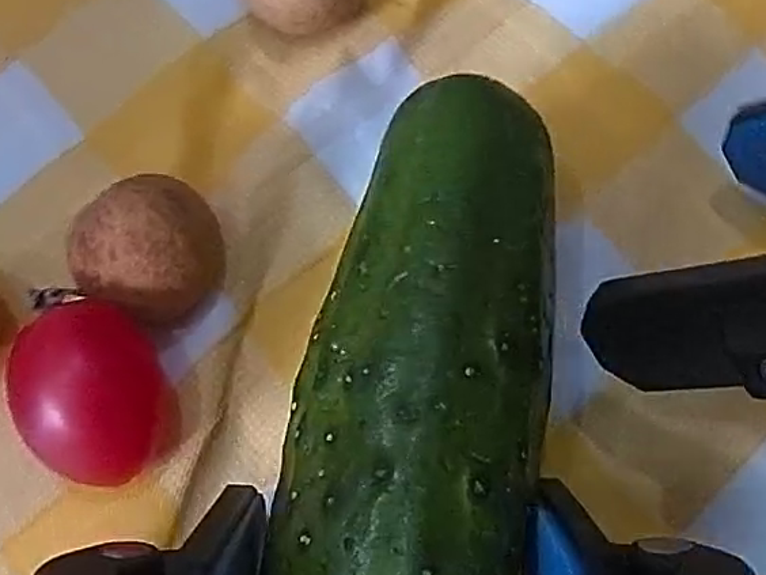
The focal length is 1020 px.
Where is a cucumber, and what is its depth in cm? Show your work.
Pixel: (418, 412)
Edges: (290, 417), (541, 457)
Span in the image = sqrt((541 - 290)^2 + (457 - 417)^2) = 254 px
Real span: about 3.6 cm
Depth = focal length * real span / span in the image = 1020 * 3.6 / 254 = 14.5 cm
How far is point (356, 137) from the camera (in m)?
0.200
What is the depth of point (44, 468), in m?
0.173
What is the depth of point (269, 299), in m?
0.185
